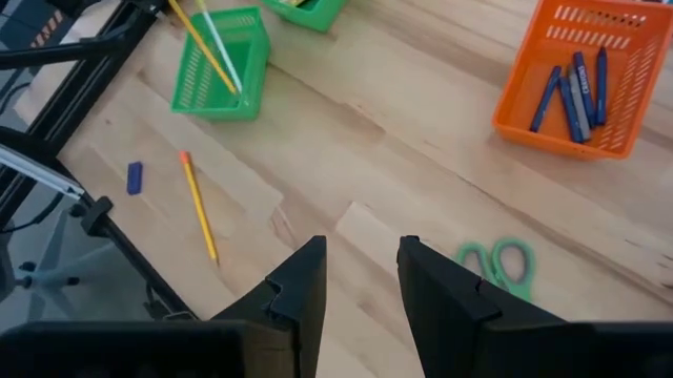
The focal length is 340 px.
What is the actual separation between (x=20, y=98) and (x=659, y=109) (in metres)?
0.991

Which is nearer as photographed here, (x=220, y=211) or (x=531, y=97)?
(x=531, y=97)

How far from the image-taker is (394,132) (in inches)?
16.34

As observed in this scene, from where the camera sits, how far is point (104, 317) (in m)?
1.500

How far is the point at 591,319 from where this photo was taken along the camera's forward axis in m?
0.316

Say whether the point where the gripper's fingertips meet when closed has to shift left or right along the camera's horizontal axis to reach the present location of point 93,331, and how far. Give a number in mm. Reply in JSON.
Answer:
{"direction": "left", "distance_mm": 35}

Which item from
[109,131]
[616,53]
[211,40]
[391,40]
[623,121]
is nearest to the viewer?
[623,121]

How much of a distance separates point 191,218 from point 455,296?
466 mm

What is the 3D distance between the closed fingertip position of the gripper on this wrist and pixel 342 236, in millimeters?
299

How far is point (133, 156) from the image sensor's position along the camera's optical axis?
537 millimetres

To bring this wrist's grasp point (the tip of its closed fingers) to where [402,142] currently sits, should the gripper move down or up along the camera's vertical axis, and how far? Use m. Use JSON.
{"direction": "up", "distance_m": 0.078}

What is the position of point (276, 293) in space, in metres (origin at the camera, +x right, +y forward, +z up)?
(-0.012, 0.068, -0.020)

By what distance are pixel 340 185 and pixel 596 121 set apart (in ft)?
0.917

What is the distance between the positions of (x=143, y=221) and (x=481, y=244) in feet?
1.510

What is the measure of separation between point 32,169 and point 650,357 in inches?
27.58

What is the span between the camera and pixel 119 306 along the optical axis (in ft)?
4.888

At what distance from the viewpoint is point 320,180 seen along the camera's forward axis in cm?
43.1

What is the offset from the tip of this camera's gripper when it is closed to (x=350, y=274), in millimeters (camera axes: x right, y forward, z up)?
(9, 284, -77)

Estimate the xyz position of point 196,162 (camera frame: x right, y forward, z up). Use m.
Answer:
(-0.201, 0.497, 0.043)

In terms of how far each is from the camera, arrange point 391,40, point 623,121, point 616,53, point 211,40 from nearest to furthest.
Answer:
point 623,121
point 616,53
point 391,40
point 211,40

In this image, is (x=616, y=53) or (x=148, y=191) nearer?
(x=616, y=53)

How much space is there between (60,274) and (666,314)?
1.933 metres

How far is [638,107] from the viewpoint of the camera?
295 mm

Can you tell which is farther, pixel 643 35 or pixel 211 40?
pixel 211 40

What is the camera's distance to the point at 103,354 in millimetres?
35

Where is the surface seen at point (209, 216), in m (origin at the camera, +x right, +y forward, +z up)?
(-0.171, 0.469, -0.035)

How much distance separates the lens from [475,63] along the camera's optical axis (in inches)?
15.93
